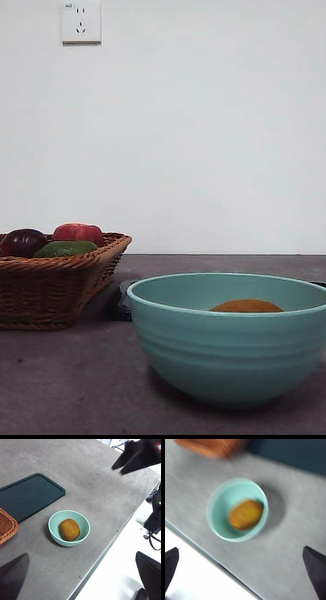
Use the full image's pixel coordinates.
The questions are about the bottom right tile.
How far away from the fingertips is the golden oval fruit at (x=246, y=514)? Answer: 18.9 cm.
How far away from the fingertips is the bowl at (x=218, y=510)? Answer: 23.0 cm.
